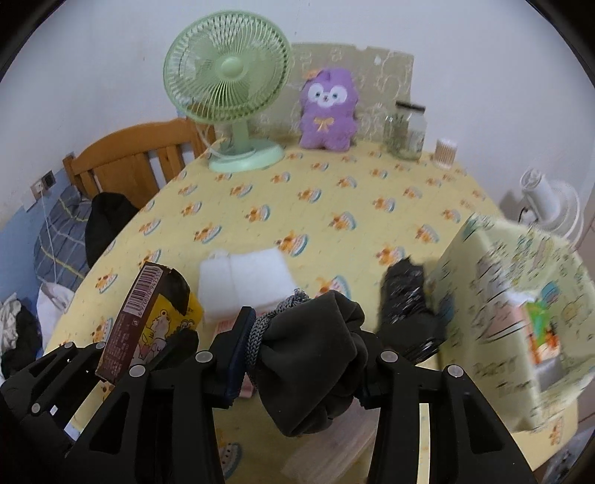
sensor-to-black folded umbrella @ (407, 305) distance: 17 cm
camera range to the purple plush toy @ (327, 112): 44 cm
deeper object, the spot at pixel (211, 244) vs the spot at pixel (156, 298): the spot at pixel (211, 244)
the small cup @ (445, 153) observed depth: 43 cm
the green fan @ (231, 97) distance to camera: 30 cm
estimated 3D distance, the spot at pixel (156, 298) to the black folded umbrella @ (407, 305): 18 cm
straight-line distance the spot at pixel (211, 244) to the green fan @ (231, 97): 24 cm
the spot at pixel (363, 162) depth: 45 cm
